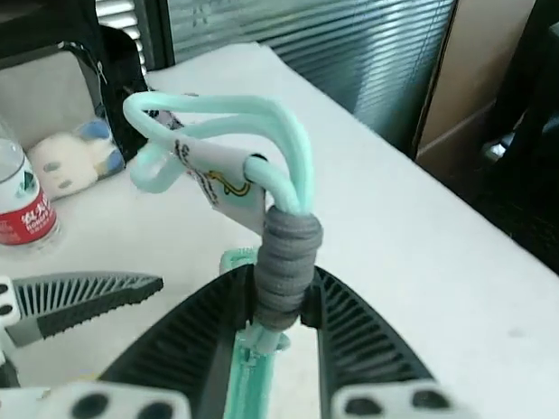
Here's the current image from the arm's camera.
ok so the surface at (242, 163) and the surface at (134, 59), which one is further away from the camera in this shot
The surface at (134, 59).

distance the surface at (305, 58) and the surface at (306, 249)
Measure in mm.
845 mm.

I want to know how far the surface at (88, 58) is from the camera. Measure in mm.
449 mm.

